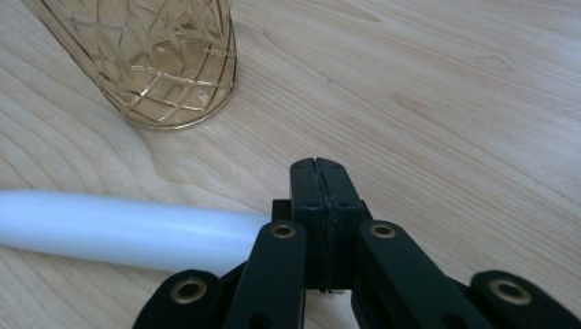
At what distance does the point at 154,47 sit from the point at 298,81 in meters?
0.078

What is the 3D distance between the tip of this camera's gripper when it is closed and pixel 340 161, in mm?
37

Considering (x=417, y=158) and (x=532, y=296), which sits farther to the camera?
(x=417, y=158)

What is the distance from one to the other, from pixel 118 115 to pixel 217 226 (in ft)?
0.341

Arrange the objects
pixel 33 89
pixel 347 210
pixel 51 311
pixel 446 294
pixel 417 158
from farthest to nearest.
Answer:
pixel 33 89 → pixel 417 158 → pixel 51 311 → pixel 347 210 → pixel 446 294

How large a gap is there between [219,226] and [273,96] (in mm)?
91

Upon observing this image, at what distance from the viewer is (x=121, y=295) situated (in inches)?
4.57

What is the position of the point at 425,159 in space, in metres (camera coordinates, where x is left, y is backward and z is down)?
(-0.066, -0.144, -0.003)

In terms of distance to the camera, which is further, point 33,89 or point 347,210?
point 33,89

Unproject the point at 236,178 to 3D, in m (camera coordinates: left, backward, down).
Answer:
(0.025, -0.140, 0.006)

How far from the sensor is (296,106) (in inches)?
6.28

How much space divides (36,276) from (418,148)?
177 mm

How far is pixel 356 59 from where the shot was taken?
0.176 meters

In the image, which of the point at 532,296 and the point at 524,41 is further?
the point at 524,41

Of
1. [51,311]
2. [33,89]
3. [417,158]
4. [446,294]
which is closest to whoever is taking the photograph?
[446,294]

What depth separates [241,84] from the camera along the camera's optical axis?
16.7 cm

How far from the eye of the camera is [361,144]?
0.148 meters

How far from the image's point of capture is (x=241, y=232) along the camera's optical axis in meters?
0.092

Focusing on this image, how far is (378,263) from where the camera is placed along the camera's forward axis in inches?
2.44

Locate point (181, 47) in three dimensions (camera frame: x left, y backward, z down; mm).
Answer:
(43, -118, -47)

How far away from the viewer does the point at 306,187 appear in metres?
0.089

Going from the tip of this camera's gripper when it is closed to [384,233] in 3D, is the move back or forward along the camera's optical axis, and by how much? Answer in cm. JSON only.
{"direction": "back", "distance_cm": 3.9}

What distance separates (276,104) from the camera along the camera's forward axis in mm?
160

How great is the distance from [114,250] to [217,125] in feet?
0.242

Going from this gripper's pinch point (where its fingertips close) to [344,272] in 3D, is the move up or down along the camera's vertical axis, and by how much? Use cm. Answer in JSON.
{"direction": "down", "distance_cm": 2.1}

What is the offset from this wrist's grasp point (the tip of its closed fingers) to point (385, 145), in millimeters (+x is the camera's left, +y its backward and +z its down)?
(-39, -36, -18)

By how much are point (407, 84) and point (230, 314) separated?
15.7 centimetres
